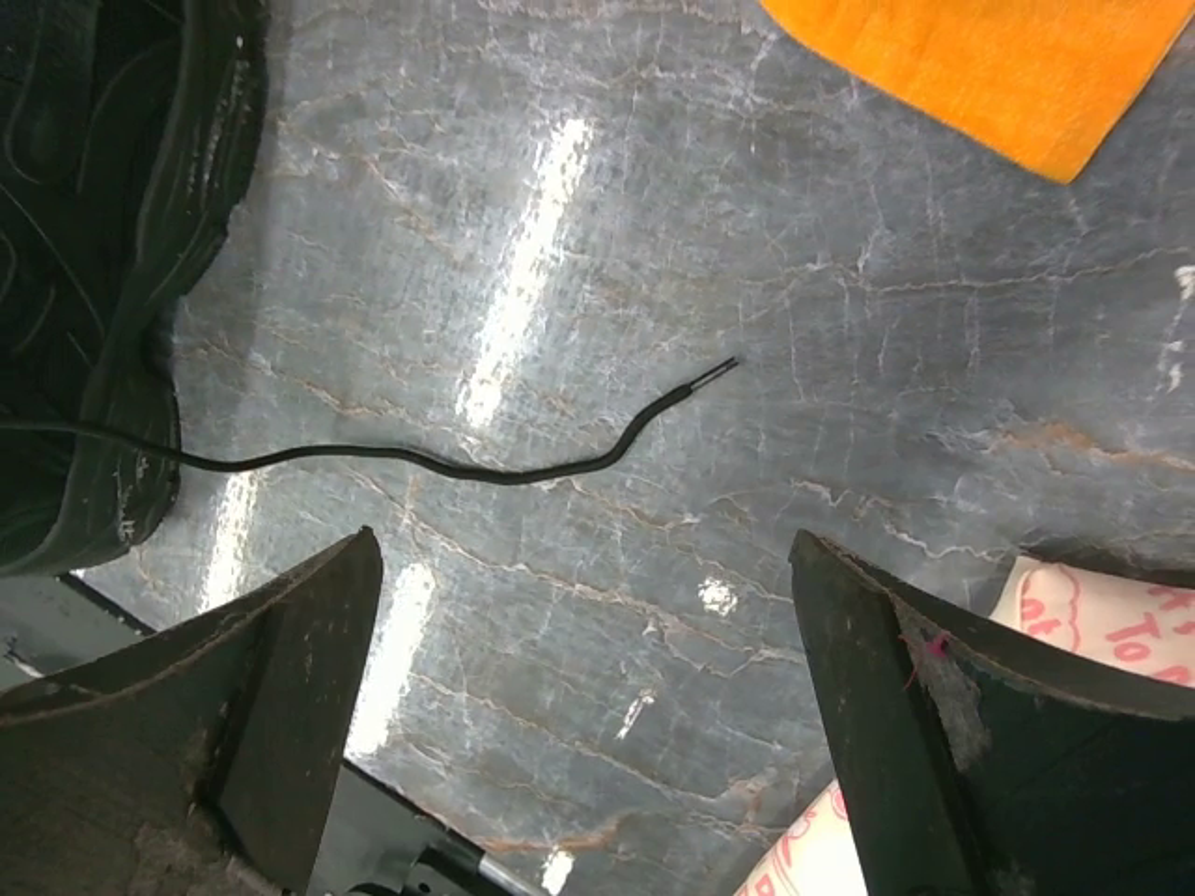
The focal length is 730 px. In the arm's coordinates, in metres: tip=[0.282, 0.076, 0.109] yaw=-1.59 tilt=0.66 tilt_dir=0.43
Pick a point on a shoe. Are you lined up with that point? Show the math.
Shoe: at (131, 98)
Spot straight below the gripper: (683, 433)
Gap right in the picture: about -0.159 m
Gap up in the picture: about 0.102 m
Picture right, in the arm's axes = (cos(yaw), sin(yaw)) = (cos(-1.59), sin(-1.59)) = (-0.019, -1.000)
Picture up, in the arm's axes = (-sin(yaw), cos(yaw)) = (1.000, -0.019)
Move = gap right * picture right + gap up * picture up = -0.159 * (-0.019, -1.000) + 0.102 * (1.000, -0.019) = (0.105, 0.157) m
New position = tip + move = (0.282, 0.076) + (0.105, 0.157) = (0.387, 0.233) m
Distance to move = sqrt(0.105^2 + 0.157^2) = 0.189 m
Lined up (within 0.02 m)? 0.189 >= 0.02, so no
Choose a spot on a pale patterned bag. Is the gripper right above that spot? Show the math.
Pale patterned bag: at (1134, 626)
Spot straight below the gripper: (683, 433)
Gap right in the picture: about 0.127 m
Gap up in the picture: about -0.037 m
Picture right, in the arm's axes = (cos(yaw), sin(yaw)) = (cos(-1.59), sin(-1.59)) = (-0.019, -1.000)
Picture up, in the arm's axes = (-sin(yaw), cos(yaw)) = (1.000, -0.019)
Move = gap right * picture right + gap up * picture up = 0.127 * (-0.019, -1.000) + (-0.037) * (1.000, -0.019) = (-0.039, -0.126) m
New position = tip + move = (0.282, 0.076) + (-0.039, -0.126) = (0.243, -0.050) m
Distance to move = sqrt((-0.039)^2 + (-0.126)^2) = 0.132 m
Lined up (within 0.02 m)? 0.132 >= 0.02, so no
